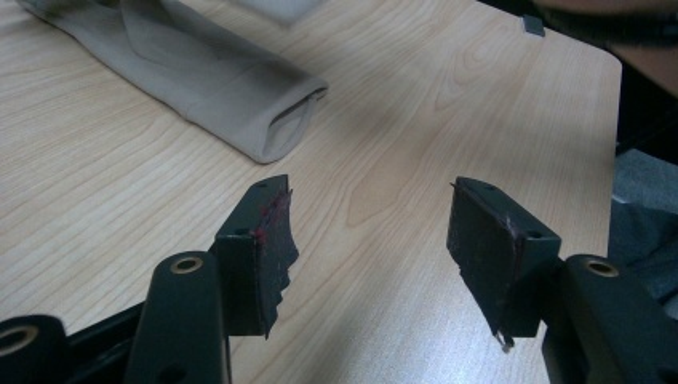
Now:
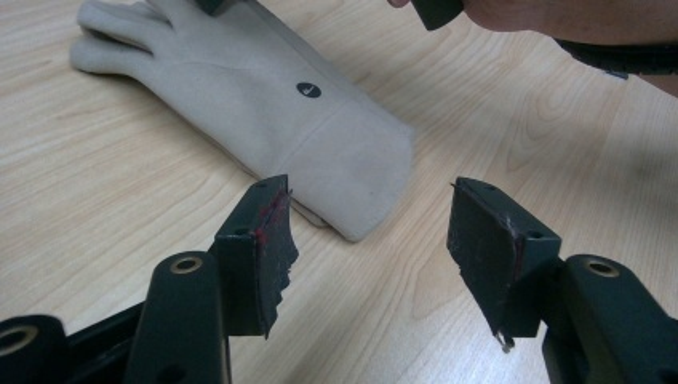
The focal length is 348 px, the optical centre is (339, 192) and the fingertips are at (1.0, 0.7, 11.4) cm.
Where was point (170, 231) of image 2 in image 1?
[115, 167]
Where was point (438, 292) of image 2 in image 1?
[371, 204]
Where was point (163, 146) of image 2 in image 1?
[106, 98]
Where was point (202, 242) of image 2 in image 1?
[147, 175]
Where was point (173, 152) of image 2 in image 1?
[116, 104]
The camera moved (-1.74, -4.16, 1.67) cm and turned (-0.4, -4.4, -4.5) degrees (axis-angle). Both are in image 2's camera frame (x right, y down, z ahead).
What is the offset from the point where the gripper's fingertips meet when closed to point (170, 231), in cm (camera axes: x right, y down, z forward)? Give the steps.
Match in image 1: (115, 167)
Lens distortion: small
Without the rotation = (115, 167) rotated by (0.4, 4.4, 4.5) degrees = (154, 150)
Disparity in y = 150 - 231 = -81 px
Pixels from centre = 150 - 192 = -42 px
Depth = (focal length · move down - pixels from centre · move ahead) / disparity = (348 · (-4.16) - (-42) · 1.67) / (-81) = (-1447.68 - (-70.14)) / (-81) = -1377.54 / (-81) = 17.0 cm
Right of the camera = (x - centre x) · depth / focal length = (170 - 339) · 17.0 / 348 = -8.3 cm
Down from the camera = (y - centre y) · depth / focal length = (231 - 192) · 17.0 / 348 = 1.9 cm
From the fingertips = (right, down, depth) - fingertips = (-8.3, 1.9, 17.0) - (1.0, 0.7, 11.4) = (-9.3, 1.2, 5.6) cm
Between the fingers? no
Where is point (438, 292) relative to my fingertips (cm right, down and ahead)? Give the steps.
Match in image 1: (371, 204)
Lens distortion: small
Without the rotation = (371, 204) rotated by (0.4, 4.4, 4.5) degrees = (397, 205)
Disparity in y = 205 - 292 = -87 px
Pixels from centre = 205 - 192 = 13 px
Depth = (focal length · move down - pixels from centre · move ahead) / disparity = (348 · (-4.16) - 13 · 1.67) / (-87) = (-1447.68 - 21.71) / (-87) = -1469.39 / (-87) = 16.9 cm
Right of the camera = (x - centre x) · depth / focal length = (438 - 339) · 16.9 / 348 = 4.8 cm
Down from the camera = (y - centre y) · depth / focal length = (292 - 192) · 16.9 / 348 = 4.9 cm
From the fingertips = (right, down, depth) - fingertips = (4.8, 4.9, 16.9) - (1.0, 0.7, 11.4) = (3.8, 4.2, 5.5) cm
Between the fingers? no
